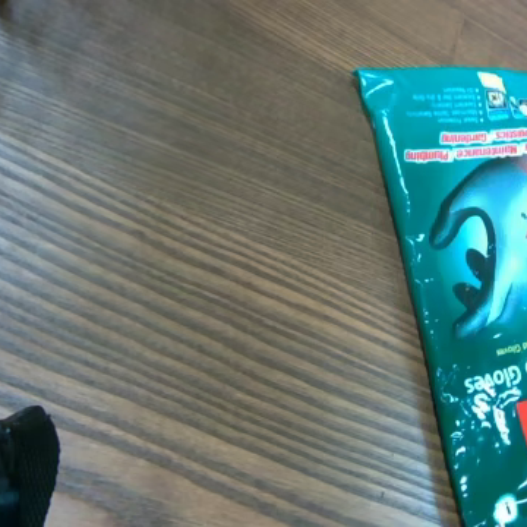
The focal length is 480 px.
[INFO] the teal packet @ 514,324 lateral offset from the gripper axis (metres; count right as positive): 0.108
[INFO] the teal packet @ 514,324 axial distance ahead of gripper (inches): 6.1
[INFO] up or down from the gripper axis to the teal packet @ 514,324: down
